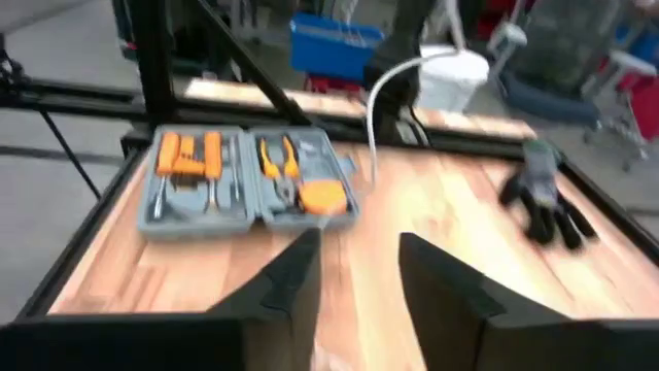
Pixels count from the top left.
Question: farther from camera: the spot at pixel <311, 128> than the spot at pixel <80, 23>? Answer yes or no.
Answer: no

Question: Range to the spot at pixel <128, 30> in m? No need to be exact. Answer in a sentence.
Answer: It's roughly 2.1 m from the lens.

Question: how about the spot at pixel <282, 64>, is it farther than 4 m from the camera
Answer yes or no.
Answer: no

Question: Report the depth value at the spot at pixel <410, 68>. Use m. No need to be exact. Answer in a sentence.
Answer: It's 0.5 m away.

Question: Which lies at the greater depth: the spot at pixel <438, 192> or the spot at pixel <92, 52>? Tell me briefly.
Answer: Probably the spot at pixel <92, 52>.

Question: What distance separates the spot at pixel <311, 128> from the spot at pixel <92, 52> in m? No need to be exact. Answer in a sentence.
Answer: They're about 2.6 m apart.

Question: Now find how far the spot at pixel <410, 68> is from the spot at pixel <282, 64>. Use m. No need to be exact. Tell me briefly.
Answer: Estimated: 2.3 m.

